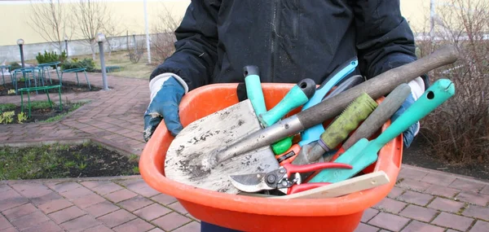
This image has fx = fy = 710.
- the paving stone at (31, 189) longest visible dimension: 0.17 metres
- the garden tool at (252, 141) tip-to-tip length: 0.58 metres
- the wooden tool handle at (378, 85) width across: 0.03 metres
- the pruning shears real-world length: 0.20 metres
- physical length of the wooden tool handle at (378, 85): 0.31 metres
